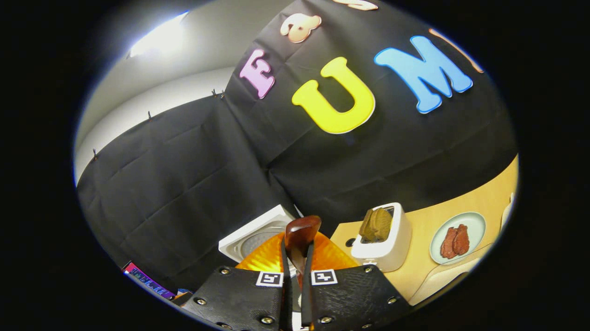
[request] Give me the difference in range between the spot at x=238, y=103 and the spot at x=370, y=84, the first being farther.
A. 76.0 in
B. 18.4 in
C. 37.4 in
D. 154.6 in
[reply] B
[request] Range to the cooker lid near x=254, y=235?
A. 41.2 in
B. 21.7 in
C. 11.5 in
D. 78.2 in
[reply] C
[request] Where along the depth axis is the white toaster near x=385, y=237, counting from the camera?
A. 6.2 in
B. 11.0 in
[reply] B
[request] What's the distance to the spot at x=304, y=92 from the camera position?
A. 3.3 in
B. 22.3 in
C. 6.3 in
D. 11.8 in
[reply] B
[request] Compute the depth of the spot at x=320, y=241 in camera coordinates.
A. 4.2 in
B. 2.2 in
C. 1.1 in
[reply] A
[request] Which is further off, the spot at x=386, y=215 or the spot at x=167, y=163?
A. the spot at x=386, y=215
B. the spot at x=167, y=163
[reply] B
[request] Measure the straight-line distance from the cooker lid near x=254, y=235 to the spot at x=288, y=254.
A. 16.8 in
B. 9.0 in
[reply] B
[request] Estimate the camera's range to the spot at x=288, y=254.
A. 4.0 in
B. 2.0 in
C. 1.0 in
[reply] A
